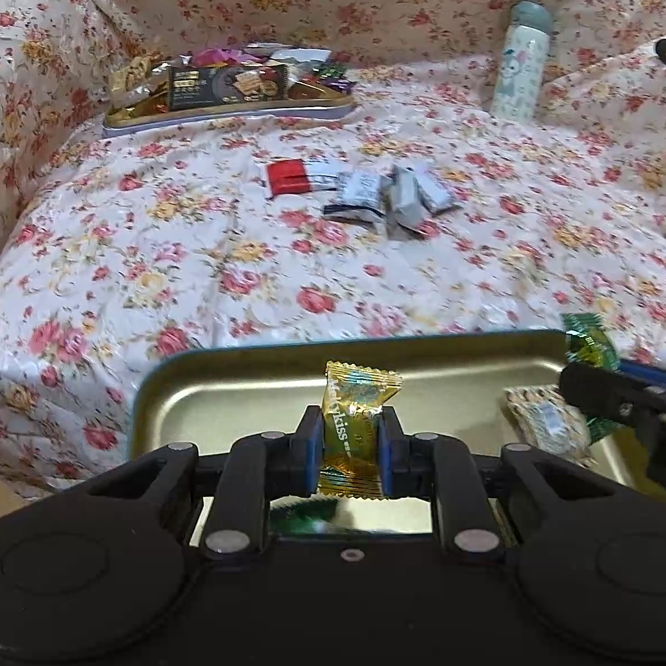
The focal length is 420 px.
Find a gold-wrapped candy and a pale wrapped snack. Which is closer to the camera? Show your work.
Gold-wrapped candy: at (357, 408), depth ≈ 14.1 cm
Pale wrapped snack: at (546, 422), depth ≈ 24.3 cm
Compare the depths: 14.1 < 24.3
Closer to the camera: gold-wrapped candy
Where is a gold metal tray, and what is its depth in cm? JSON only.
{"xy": [248, 391], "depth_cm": 25.4}
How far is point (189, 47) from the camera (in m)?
0.493
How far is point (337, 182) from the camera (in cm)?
36.9
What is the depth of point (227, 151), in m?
0.400
